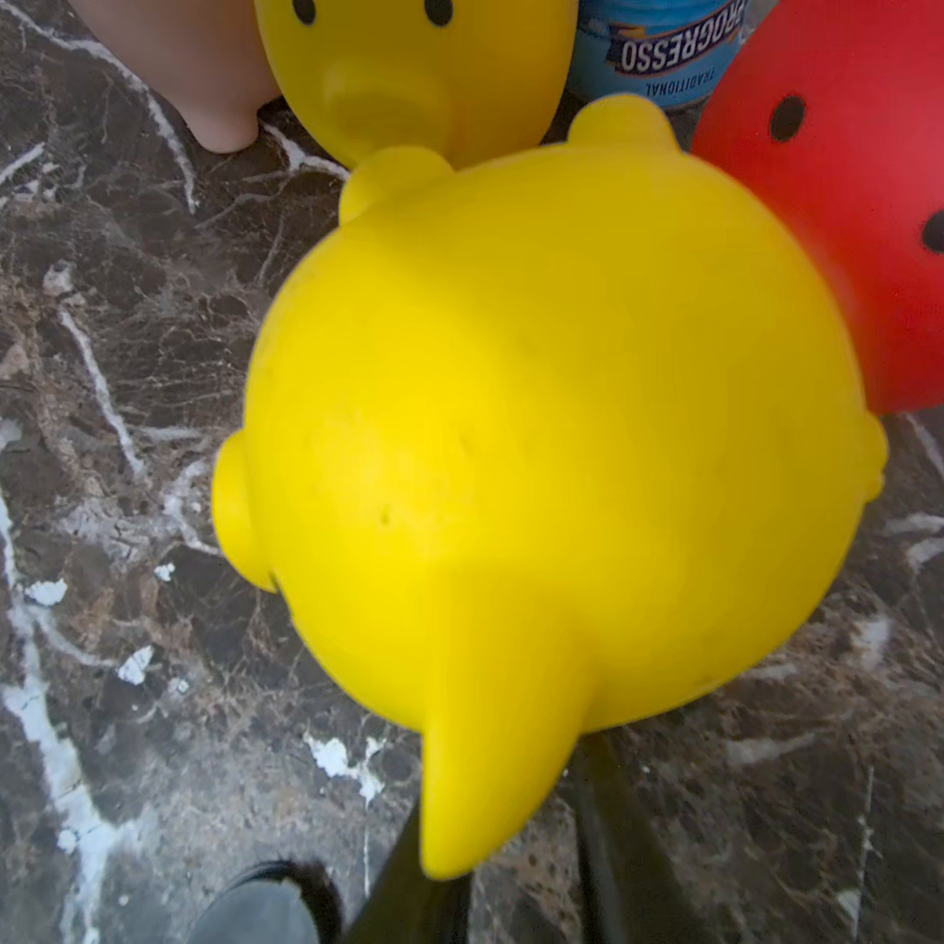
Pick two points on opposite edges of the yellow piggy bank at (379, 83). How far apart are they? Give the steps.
Real size ≈ 8.8 cm
Opposite edges: (278, 83), (564, 83)
Apparent size = 564 - 278 = 286 px
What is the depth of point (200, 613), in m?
0.155
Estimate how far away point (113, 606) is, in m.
0.158
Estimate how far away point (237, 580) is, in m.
0.159
